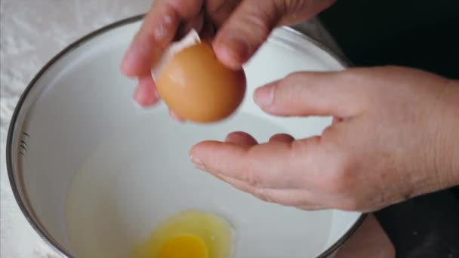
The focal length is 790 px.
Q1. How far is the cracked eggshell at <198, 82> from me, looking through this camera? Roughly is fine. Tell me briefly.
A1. Maybe 40 cm.

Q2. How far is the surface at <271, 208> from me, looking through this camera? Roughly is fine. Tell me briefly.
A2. Maybe 51 cm.

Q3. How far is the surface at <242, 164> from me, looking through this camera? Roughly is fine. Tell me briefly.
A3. Maybe 37 cm.

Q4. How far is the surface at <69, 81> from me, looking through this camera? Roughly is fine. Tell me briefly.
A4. Maybe 51 cm.

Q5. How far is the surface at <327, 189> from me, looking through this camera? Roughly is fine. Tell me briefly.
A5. Maybe 35 cm.

